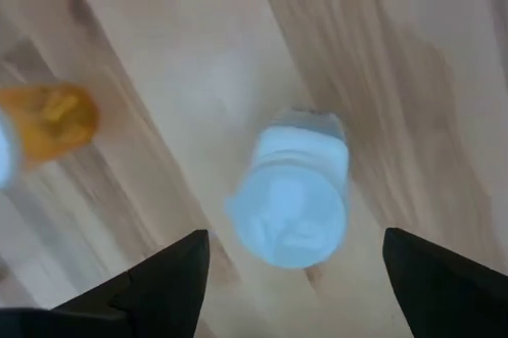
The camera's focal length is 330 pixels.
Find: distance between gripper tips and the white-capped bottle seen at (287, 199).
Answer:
Something like 18 mm.
